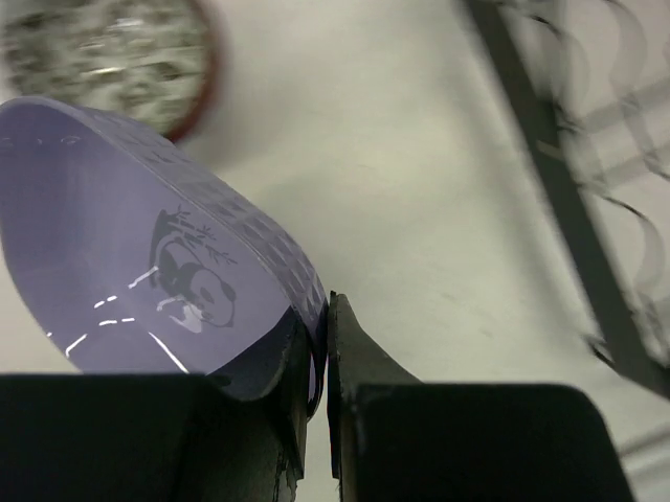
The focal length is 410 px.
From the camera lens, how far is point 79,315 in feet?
0.605

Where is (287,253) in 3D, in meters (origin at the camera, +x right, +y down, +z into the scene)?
(-0.016, 0.000, 0.117)

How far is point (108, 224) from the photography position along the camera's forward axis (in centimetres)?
17.1

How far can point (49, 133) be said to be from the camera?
137 millimetres

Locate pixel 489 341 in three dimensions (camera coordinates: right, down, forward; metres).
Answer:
(0.105, 0.062, 0.289)

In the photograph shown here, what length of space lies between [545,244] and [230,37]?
27.1 centimetres

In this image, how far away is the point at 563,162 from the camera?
0.220 meters

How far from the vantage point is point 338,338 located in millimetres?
95

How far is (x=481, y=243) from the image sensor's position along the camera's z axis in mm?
288

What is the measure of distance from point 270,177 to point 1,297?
0.232m

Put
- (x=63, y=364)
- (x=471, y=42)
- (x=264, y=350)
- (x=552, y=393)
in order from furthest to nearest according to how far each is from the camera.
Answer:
(x=63, y=364) → (x=471, y=42) → (x=264, y=350) → (x=552, y=393)

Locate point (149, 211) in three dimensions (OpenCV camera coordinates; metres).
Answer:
(-0.078, -0.017, 0.164)

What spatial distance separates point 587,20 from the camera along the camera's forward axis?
0.879ft

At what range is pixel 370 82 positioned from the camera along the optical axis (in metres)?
0.290

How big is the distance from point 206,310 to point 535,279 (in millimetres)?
223

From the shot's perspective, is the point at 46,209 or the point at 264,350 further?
the point at 46,209

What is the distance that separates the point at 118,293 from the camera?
18.8cm

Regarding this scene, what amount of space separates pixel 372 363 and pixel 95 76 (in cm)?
27.6

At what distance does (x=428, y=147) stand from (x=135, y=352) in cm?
22.2

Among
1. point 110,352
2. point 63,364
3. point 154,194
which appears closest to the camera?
point 154,194

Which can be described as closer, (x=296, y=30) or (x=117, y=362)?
(x=117, y=362)

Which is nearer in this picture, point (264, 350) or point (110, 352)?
point (264, 350)

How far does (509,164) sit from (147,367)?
0.843 ft
